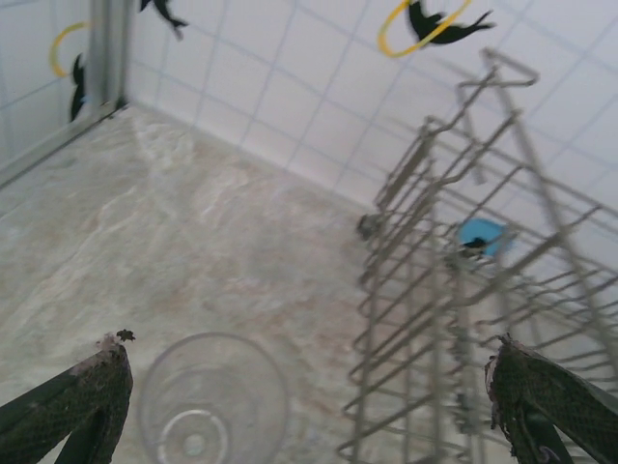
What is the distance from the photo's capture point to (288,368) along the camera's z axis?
333 mm

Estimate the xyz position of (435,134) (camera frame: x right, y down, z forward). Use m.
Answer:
(0.155, -0.120, 0.457)

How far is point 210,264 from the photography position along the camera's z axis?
37.5cm

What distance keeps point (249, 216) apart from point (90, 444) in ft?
1.206

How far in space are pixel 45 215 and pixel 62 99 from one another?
191 millimetres

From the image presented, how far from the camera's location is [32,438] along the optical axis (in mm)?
63

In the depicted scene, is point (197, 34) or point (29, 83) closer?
point (29, 83)

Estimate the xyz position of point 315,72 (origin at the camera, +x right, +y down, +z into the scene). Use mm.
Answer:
(9, -197, 459)

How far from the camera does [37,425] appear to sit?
64mm

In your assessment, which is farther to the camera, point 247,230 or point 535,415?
point 247,230

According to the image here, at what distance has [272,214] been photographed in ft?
1.505

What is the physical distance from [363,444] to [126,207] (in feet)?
1.032

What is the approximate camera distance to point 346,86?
0.463 m

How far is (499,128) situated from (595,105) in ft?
0.320

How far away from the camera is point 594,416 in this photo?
2.50 inches

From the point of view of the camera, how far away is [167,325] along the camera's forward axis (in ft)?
1.044

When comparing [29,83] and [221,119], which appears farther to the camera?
[221,119]
